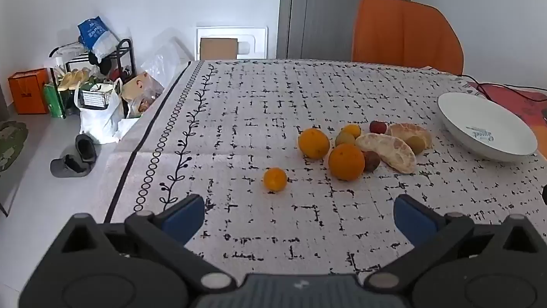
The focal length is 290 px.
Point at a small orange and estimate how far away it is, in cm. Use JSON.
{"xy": [347, 162], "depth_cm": 31.8}
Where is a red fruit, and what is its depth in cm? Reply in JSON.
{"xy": [377, 127], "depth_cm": 41.1}
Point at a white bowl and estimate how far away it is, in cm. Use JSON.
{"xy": [488, 129], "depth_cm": 46.2}
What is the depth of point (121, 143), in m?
0.342
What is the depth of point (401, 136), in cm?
41.0
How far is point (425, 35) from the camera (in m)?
0.964
